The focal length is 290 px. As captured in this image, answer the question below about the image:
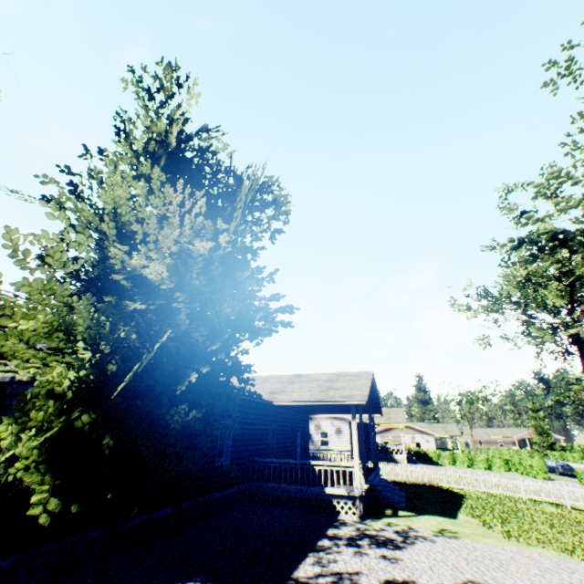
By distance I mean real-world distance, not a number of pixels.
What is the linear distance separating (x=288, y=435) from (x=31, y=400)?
18009 millimetres

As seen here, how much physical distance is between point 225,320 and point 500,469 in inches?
2184

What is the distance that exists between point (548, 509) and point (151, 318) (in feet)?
88.1

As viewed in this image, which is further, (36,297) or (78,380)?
(36,297)

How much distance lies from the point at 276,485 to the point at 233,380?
27.3 ft

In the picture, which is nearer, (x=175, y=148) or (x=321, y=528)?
(x=175, y=148)

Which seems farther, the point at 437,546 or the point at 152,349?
the point at 437,546

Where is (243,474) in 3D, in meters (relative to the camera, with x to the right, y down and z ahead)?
(-2.16, 8.05, 12.91)

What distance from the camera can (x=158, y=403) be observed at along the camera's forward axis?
9.50ft

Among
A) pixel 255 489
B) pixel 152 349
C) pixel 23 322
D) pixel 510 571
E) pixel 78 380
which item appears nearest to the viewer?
pixel 23 322

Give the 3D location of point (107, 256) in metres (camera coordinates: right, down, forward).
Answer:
(-2.28, -0.43, 3.60)

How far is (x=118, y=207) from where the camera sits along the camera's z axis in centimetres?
399

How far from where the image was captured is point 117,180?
2.57 metres

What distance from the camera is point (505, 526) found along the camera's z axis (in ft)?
41.7

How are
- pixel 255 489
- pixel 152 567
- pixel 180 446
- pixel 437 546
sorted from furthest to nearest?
pixel 255 489
pixel 437 546
pixel 152 567
pixel 180 446

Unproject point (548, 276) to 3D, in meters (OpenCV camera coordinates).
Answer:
(19.68, -1.22, 22.38)

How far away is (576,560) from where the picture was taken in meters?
9.65

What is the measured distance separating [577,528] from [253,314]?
70.3 feet

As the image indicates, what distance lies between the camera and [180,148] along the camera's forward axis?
15.8ft

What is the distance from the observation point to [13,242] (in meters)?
2.42

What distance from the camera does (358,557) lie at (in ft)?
26.2

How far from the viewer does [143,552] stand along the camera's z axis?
7.22 metres

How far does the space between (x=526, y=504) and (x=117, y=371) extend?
26.6 meters
